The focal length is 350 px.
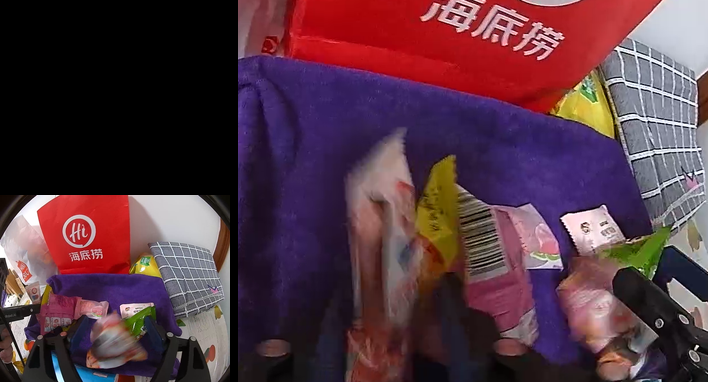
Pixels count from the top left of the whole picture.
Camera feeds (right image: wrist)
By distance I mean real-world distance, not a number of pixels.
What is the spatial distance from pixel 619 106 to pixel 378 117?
0.25 meters

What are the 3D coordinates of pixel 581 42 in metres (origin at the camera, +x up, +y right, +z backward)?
(0.102, 0.081, -0.222)

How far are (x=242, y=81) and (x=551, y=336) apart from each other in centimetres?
23.8

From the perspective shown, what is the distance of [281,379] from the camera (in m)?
0.06

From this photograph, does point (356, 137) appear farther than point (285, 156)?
Yes

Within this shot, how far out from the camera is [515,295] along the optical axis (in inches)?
5.07

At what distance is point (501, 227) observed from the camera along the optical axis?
0.13 m

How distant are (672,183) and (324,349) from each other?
1.432 ft

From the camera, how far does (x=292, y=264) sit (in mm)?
145

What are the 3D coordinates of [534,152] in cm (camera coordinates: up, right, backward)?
(3.1, 5.2, -28.5)

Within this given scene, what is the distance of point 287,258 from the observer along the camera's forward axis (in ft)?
0.47

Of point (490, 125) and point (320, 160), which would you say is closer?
point (320, 160)

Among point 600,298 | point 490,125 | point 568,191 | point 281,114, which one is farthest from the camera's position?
point 568,191

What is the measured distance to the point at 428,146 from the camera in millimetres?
227

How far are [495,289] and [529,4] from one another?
15.7cm

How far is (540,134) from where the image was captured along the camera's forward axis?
27.6 cm

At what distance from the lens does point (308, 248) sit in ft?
0.50
